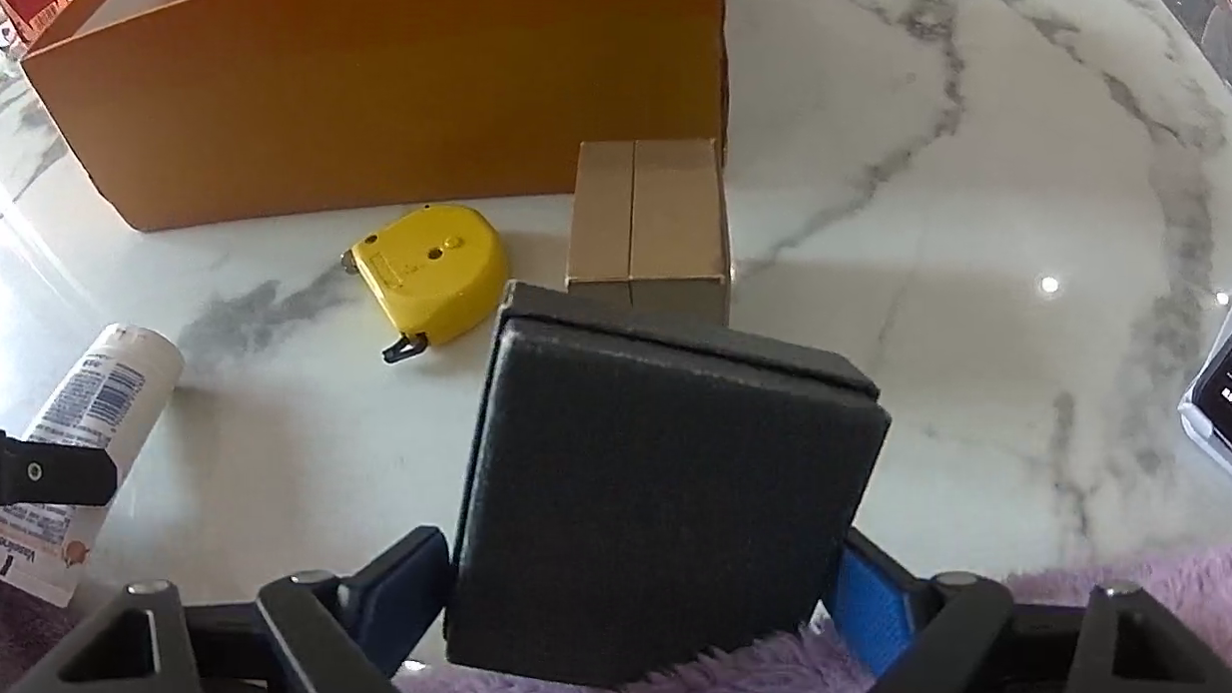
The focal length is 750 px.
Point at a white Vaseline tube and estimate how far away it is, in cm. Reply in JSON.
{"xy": [108, 402], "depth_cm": 21.6}
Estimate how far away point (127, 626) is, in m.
0.07
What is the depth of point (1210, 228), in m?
0.28
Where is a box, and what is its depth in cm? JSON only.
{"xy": [646, 204], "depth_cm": 22.2}
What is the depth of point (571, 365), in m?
0.11
